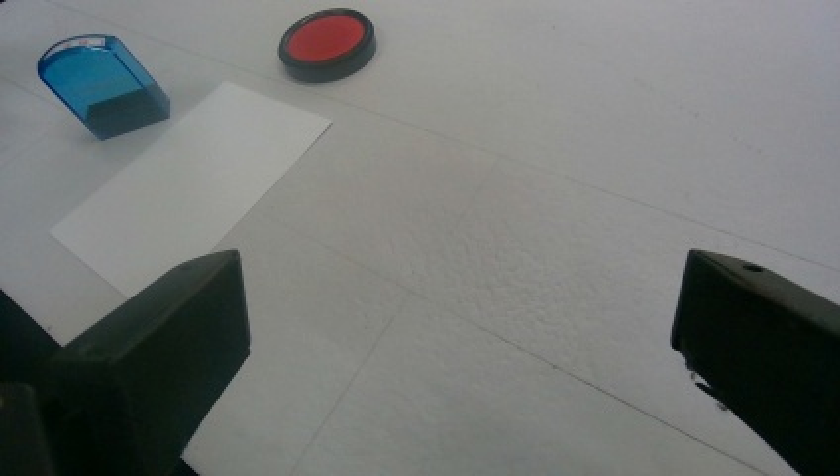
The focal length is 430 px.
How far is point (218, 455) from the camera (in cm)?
17.3
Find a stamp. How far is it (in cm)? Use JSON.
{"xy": [102, 84], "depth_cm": 26.4}
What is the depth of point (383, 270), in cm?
20.7
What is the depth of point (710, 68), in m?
0.248
